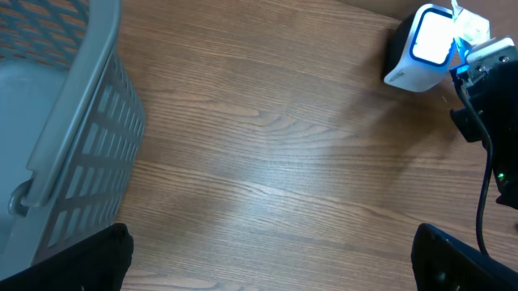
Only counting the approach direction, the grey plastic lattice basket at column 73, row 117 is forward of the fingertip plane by 8.0 centimetres.
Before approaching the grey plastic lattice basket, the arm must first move 11.4 centimetres left and 1.8 centimetres up.
